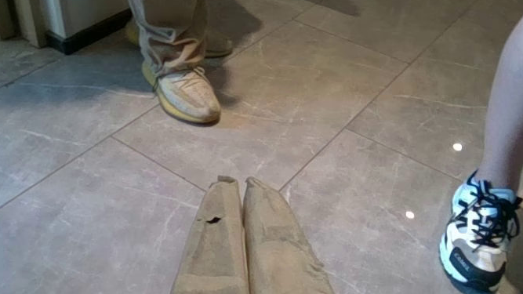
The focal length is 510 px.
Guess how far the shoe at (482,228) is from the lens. about 93.4 cm
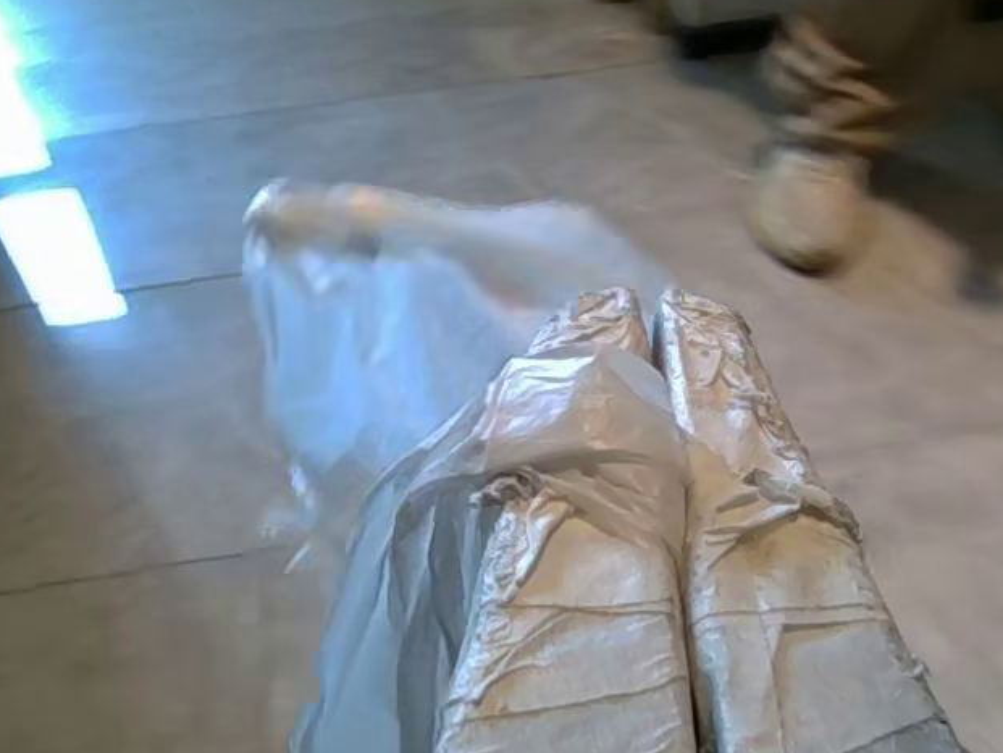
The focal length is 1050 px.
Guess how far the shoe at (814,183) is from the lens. about 119.7 cm
